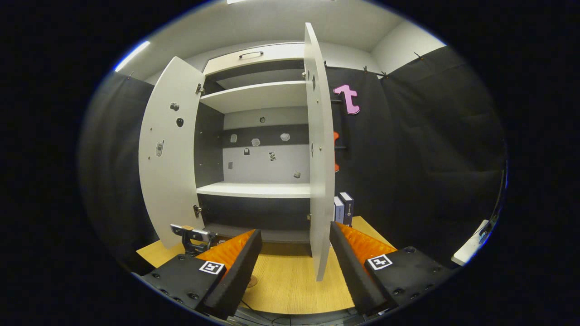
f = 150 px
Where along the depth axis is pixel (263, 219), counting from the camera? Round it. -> 72 centimeters
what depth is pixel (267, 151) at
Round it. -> 75 centimeters
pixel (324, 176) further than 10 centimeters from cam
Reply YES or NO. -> YES
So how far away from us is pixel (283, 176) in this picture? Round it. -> 74 centimeters
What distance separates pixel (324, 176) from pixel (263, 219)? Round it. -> 61 centimeters
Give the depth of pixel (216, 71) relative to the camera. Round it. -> 47 centimeters
